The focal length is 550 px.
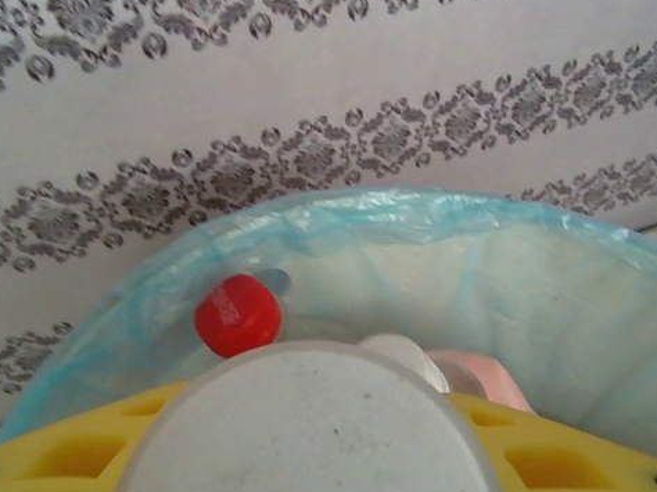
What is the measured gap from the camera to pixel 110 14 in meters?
0.267

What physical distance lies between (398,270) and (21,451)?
0.185 meters

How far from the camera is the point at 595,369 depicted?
0.248m

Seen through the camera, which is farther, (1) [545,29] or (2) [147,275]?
(1) [545,29]

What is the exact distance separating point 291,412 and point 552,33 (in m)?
0.399

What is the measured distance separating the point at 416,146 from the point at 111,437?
368 millimetres

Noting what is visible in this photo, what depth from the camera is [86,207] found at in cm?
34.5

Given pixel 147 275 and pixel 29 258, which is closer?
pixel 147 275

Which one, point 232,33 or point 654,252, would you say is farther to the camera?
point 232,33

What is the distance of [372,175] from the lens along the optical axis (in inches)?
16.53

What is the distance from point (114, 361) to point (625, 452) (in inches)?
6.19

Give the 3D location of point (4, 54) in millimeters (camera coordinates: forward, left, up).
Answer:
(262, 162, 96)

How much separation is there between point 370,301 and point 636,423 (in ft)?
0.414

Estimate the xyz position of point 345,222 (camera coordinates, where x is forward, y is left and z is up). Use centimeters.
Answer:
(22.2, -0.7, 1.0)

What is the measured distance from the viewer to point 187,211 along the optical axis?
37.9 centimetres

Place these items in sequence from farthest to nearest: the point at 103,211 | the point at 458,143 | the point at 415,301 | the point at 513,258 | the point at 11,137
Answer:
the point at 458,143
the point at 103,211
the point at 11,137
the point at 415,301
the point at 513,258

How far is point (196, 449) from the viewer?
6.2 cm

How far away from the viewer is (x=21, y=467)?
6.5 cm

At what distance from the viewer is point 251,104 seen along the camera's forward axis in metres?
0.336

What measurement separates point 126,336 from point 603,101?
1.419ft

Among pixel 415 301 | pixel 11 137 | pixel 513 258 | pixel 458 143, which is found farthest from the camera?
pixel 458 143

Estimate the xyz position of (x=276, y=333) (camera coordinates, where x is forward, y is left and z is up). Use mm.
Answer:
(201, 19, -32)

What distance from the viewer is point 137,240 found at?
381 mm
